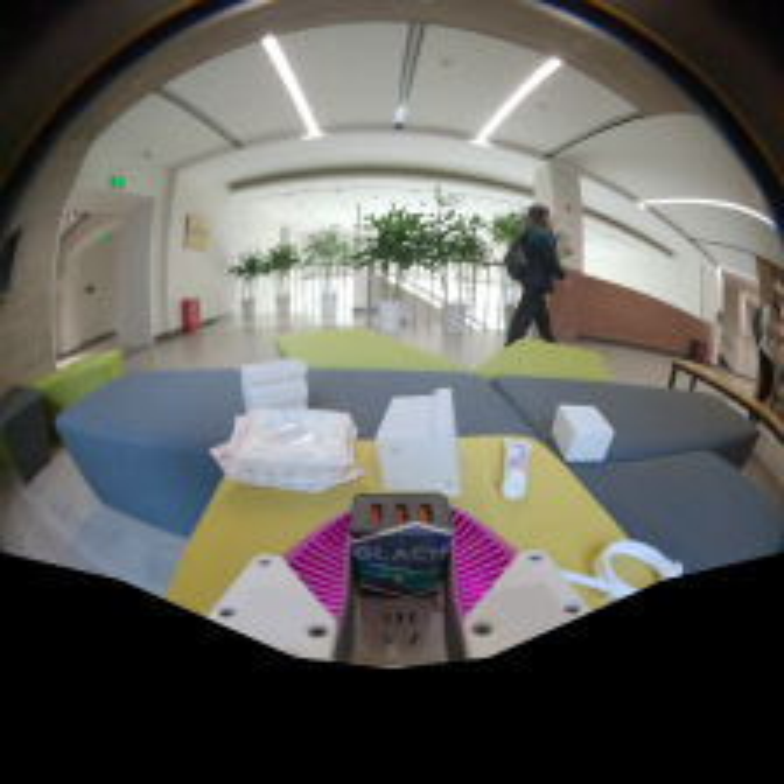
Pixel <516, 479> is two centimetres above the work surface.
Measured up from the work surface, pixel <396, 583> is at seven centimetres.
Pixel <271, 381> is four centimetres above the work surface.
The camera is twenty-one centimetres above the work surface.
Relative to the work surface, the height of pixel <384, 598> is five centimetres.
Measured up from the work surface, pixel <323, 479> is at two centimetres.
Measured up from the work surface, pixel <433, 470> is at three centimetres.
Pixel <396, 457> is five centimetres above the work surface.
